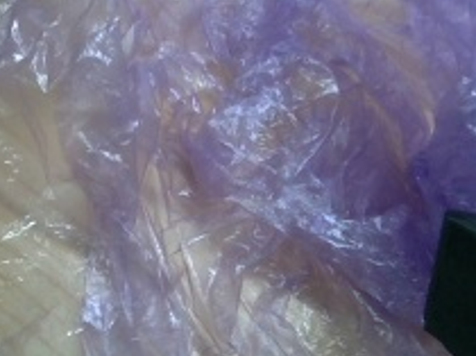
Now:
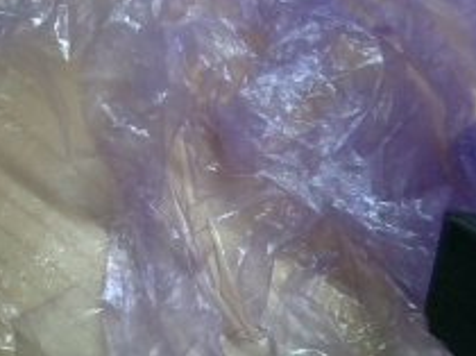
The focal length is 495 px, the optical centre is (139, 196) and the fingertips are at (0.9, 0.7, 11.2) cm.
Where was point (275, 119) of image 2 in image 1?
[241, 147]
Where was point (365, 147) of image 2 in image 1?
[326, 171]
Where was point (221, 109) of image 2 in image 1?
[191, 139]
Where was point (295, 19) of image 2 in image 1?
[259, 54]
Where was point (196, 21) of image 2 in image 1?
[167, 57]
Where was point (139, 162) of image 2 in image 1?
[113, 186]
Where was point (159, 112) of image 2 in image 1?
[131, 138]
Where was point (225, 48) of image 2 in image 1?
[194, 82]
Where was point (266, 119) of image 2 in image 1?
[232, 147]
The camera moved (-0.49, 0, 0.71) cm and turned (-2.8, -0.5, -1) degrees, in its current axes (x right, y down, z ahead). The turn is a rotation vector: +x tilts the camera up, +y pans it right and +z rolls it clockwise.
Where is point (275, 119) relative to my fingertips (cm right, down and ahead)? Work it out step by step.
Match in image 1: (241, 147)
Lens distortion: small
With the camera's turn undone = (241, 147) rotated by (2.8, 0.5, 1) degrees = (247, 124)
Shift in x = 247 - 275 = -28 px
Pixels from centre = 247 - 139 = 108 px
Depth = (focal length * move right - pixels from centre * move ahead) / shift = (495 * (-0.49) - 108 * 0.71) / (-28) = (-242.55 - 76.68) / (-28) = -319.23 / (-28) = 11.4 cm
Right of the camera = (x - centre x) * depth / focal length = (275 - 139) * 11.4 / 495 = 3.1 cm
Down from the camera = (y - centre y) * depth / focal length = (119 - 196) * 11.4 / 495 = -1.8 cm
Offset = (right, down, depth) - fingertips = (3.1, -1.8, 11.4) - (0.9, 0.7, 11.2) = (2.2, -2.5, 0.2) cm
Between the fingers? no
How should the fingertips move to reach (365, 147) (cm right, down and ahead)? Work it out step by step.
Match in image 1: (326, 171)
Lens distortion: small
With the camera's turn undone = (326, 171) rotated by (2.8, 0.5, 1) degrees = (332, 150)
Shift in x = 332 - 365 = -33 px
Pixels from centre = 332 - 139 = 193 px
Depth = (focal length * move right - pixels from centre * move ahead) / shift = (495 * (-0.49) - 193 * 0.71) / (-33) = (-242.55 - 137.03) / (-33) = -379.58 / (-33) = 11.5 cm
Right of the camera = (x - centre x) * depth / focal length = (365 - 139) * 11.5 / 495 = 5.3 cm
Down from the camera = (y - centre y) * depth / focal length = (147 - 196) * 11.5 / 495 = -1.1 cm
Offset = (right, down, depth) - fingertips = (5.3, -1.1, 11.5) - (0.9, 0.7, 11.2) = (4.4, -1.8, 0.3) cm
Between the fingers? maybe
